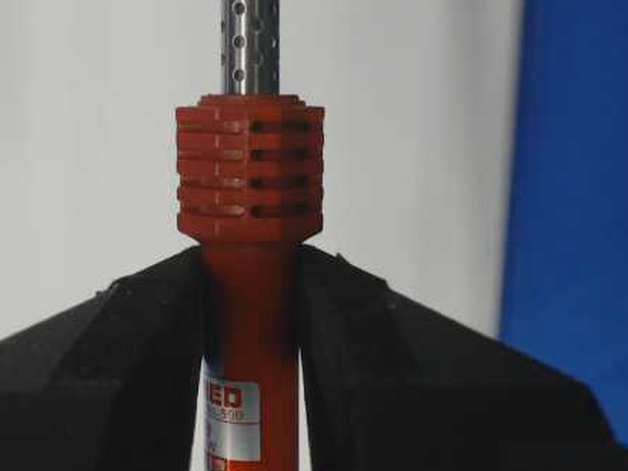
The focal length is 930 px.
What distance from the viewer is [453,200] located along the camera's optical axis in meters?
0.309

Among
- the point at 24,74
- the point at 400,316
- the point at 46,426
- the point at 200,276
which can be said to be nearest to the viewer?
the point at 46,426

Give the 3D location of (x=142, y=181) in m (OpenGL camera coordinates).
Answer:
(-0.052, 0.016, -0.278)

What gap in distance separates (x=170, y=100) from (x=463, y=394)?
20.4cm

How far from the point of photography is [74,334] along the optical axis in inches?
4.00

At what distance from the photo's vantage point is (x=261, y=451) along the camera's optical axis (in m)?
0.155

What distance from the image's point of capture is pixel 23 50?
0.844 ft

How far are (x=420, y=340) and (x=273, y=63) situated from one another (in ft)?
0.225

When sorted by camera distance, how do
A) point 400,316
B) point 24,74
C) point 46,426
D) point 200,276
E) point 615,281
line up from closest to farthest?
point 46,426, point 400,316, point 200,276, point 24,74, point 615,281

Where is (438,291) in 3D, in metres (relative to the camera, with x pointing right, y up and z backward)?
(0.042, -0.019, -0.321)

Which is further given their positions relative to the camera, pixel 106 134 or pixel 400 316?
pixel 106 134

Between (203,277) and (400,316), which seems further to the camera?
(203,277)

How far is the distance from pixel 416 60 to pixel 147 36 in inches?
3.23

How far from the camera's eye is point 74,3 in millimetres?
256

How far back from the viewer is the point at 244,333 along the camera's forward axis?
15.3 centimetres

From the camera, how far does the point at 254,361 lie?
153 millimetres

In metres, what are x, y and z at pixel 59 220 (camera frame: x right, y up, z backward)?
(-0.077, 0.005, -0.276)

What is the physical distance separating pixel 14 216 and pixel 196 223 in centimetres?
13.9

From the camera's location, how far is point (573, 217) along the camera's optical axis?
0.327m

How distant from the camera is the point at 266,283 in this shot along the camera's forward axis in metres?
0.152

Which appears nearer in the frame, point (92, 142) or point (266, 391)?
point (266, 391)

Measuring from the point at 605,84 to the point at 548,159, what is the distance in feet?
0.098

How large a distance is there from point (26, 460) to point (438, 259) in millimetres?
252
